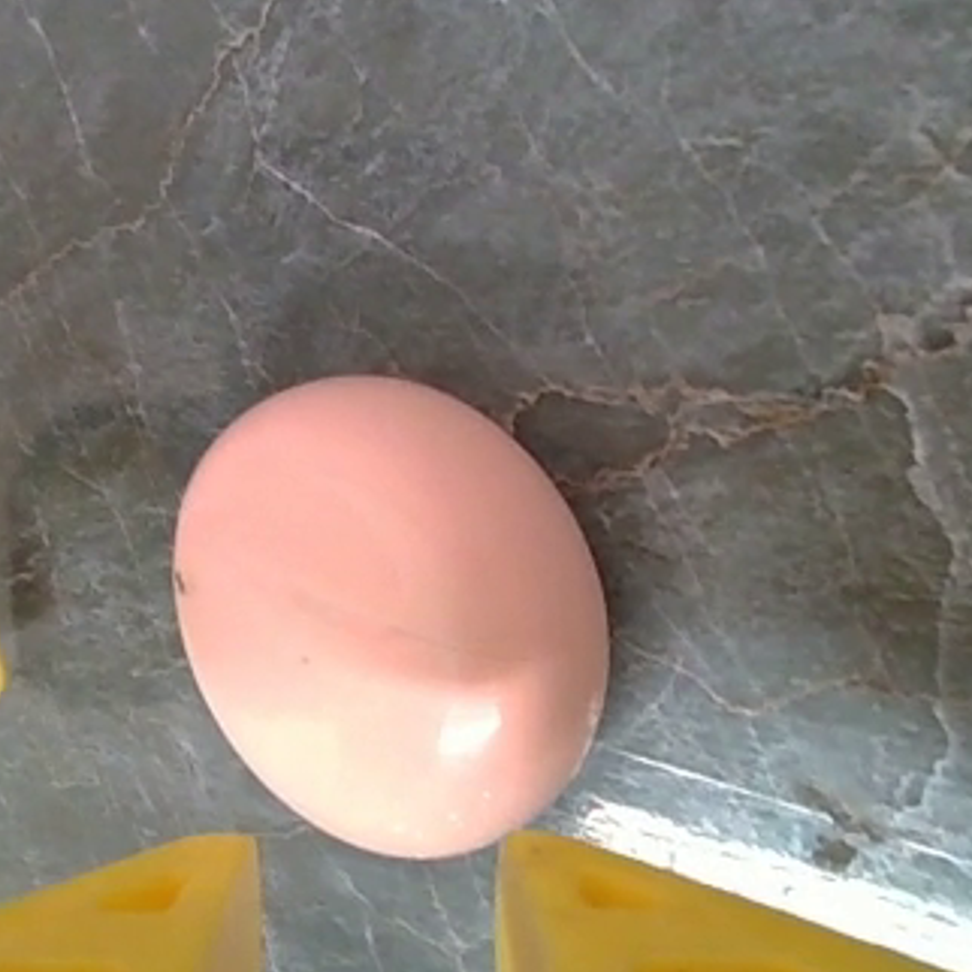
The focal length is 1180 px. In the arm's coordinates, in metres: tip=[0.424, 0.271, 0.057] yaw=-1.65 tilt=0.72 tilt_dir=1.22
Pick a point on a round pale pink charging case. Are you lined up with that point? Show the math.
Round pale pink charging case: at (384, 572)
Where the gripper would land if lowered vertically: (505, 789)
Error right in the picture ≈ -0.012 m
Error up in the picture ≈ 0.019 m
Picture right, in the arm's axes = (cos(yaw), sin(yaw)) = (cos(-1.65), sin(-1.65)) = (-0.079, -0.997)
Picture up, in the arm's axes = (-sin(yaw), cos(yaw)) = (0.997, -0.079)
Move = error right × picture right + error up × picture up = -0.012 × (-0.079, -0.997) + 0.019 × (0.997, -0.079) = (0.020, 0.010) m
New position = tip + move = (0.424, 0.271) + (0.020, 0.010) = (0.444, 0.281) m
Length of the move = √(0.020² + 0.010²) = 0.022 m
Lined up (within 0.02 m)? 0.022 ≥ 0.02, so no
